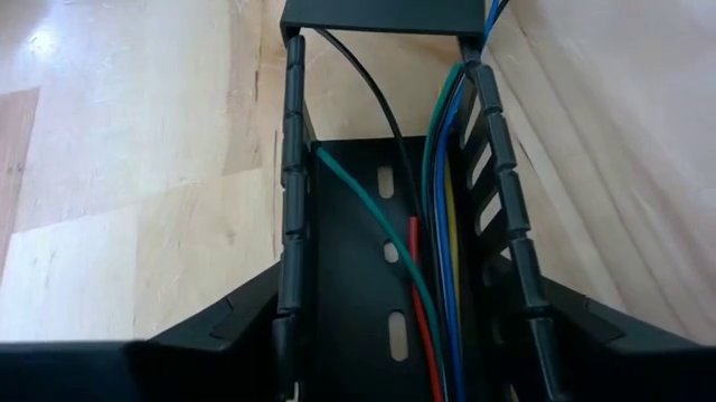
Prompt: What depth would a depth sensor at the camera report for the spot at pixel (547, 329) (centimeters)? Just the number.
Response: 6.6

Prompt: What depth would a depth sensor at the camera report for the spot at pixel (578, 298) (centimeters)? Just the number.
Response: 7.4

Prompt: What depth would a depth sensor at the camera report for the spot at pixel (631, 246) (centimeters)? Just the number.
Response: 11.8

